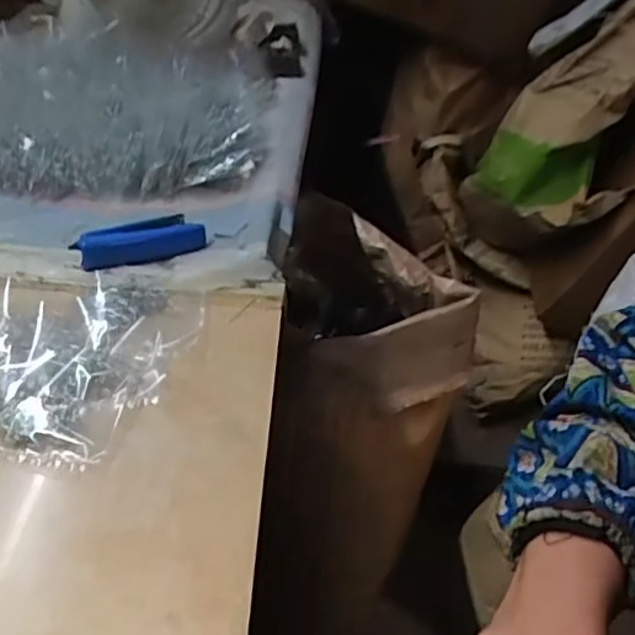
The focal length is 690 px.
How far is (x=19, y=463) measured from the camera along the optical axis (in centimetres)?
37.4

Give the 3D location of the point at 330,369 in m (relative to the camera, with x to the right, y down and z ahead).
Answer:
(0.014, 0.057, 0.754)

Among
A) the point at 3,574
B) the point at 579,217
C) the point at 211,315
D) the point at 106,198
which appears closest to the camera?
the point at 3,574

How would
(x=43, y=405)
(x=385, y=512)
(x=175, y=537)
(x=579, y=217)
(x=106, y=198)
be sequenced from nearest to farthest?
(x=175, y=537) < (x=43, y=405) < (x=106, y=198) < (x=385, y=512) < (x=579, y=217)

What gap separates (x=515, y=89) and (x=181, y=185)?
41.56 inches

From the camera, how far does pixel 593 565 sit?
31.3cm

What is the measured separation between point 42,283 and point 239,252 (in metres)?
0.15

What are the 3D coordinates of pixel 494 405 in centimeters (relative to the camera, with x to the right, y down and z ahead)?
(31.9, 16.0, 125.7)

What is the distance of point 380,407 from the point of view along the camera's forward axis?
0.82 metres

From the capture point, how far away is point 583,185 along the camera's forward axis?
101.0 centimetres

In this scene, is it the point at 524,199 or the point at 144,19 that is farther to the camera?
the point at 524,199

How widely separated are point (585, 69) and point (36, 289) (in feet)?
2.94

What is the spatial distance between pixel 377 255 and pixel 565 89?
419 millimetres

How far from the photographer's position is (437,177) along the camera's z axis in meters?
1.21

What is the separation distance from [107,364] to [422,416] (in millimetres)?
497

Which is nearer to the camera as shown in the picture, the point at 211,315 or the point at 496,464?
the point at 211,315

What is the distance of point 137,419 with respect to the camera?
0.41m

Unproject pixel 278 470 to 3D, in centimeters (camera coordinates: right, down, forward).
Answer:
(-4.7, 18.4, 82.2)

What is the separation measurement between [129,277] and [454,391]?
1.563 ft

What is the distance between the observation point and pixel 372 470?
862 millimetres

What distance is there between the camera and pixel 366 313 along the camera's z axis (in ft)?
3.13

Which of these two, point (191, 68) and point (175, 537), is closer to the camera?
point (175, 537)

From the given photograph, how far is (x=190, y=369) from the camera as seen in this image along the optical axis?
453 mm
